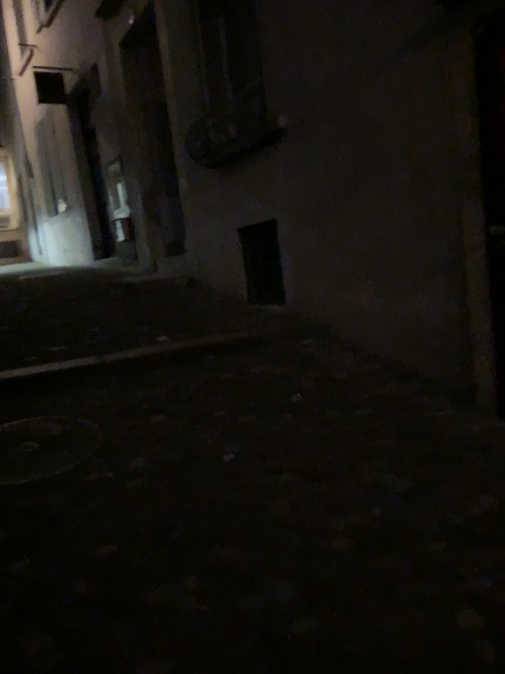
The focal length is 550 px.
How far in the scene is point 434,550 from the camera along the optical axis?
196 cm

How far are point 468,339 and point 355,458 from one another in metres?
0.97

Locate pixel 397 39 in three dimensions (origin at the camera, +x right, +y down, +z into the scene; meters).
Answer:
(0.82, -1.63, 3.09)

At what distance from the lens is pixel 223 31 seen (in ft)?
15.3

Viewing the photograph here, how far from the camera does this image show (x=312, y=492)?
7.58 feet

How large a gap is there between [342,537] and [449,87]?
2267 millimetres

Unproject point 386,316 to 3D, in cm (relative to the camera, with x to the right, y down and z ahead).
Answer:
(88, -9, 356)

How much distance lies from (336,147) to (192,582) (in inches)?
116

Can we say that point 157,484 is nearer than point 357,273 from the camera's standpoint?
Yes

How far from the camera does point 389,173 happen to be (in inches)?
131

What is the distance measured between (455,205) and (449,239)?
19 centimetres

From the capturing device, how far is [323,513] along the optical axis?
2.16m

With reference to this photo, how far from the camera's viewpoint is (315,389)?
332 cm

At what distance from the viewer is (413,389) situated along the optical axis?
3.26 meters

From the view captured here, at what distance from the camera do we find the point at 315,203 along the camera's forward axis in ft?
13.4

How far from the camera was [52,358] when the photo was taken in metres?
3.84

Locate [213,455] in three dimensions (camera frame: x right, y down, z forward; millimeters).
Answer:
(-181, 594, 2592)

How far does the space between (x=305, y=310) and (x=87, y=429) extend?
7.26 feet

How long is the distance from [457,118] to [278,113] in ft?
6.09
